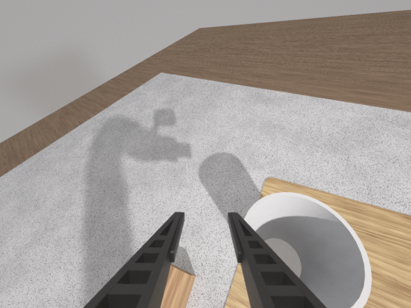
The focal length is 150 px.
Comparing how far the cup at (315, 247) and the surface at (324, 104) are from the camera, the farther is the surface at (324, 104).
The distance between the lens and the surface at (162, 143) is 15.3 inches.
Relative to the camera, the surface at (409, 177) sits at a depth of 8.6 inches.
A straight line from the surface at (223, 140) to the cup at (315, 247) would be 9.4 inches long.
Weighing the surface at (223, 140) against the surface at (217, 298) for camera distance, the nearer is the surface at (217, 298).
The picture puts the surface at (405, 267) at a depth of 6.5 inches.
The z-distance from the camera to the surface at (138, 219) is 10.8 inches.
From the surface at (162, 143) to the surface at (409, 177) it is 17.1 inches.
